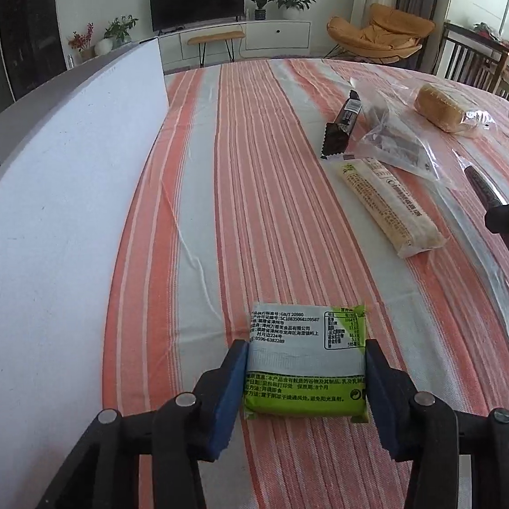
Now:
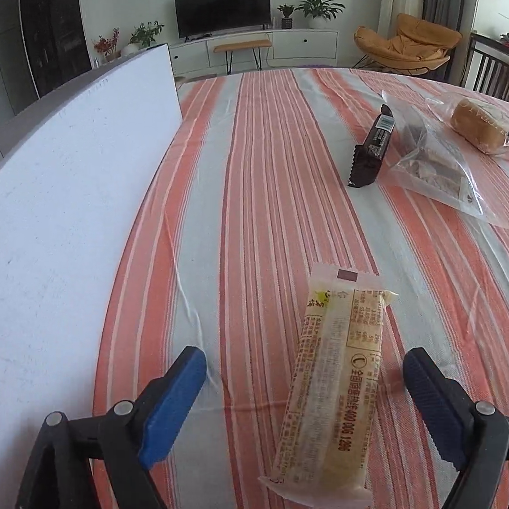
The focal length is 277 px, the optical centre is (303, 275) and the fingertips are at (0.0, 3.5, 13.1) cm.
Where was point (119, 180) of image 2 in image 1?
[124, 156]
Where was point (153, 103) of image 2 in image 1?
[148, 91]
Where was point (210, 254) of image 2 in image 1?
[206, 216]
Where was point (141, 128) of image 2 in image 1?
[140, 113]
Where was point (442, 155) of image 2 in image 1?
[403, 131]
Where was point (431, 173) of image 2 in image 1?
[392, 145]
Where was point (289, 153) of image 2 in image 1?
[269, 133]
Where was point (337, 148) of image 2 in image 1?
[311, 127]
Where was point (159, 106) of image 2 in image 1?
[153, 94]
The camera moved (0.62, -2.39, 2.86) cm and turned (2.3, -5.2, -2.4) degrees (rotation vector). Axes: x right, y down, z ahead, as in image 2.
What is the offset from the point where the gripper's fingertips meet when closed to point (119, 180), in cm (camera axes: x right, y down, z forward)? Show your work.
Same point in image 1: (124, 156)
Lens distortion: too large to triangulate
Depth ≈ 14.4 cm
Right of the camera ≈ -12.0 cm
Down from the camera ≈ -6.2 cm
From the fingertips = (right, down, depth) - fingertips = (-12.0, -6.2, 14.4) - (0.0, 3.5, 13.1) = (-12.0, -9.7, 1.3) cm
Would closing now pinch that exact spot? no
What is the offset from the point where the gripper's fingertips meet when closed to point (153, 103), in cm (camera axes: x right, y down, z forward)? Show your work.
Same point in image 1: (148, 91)
Lens distortion: too large to triangulate
Depth ≈ 17.7 cm
Right of the camera ≈ -12.9 cm
Down from the camera ≈ -14.8 cm
From the fingertips = (right, down, depth) - fingertips = (-12.9, -14.8, 17.7) - (0.0, 3.5, 13.1) = (-12.9, -18.3, 4.6) cm
Would closing now pinch that exact spot? no
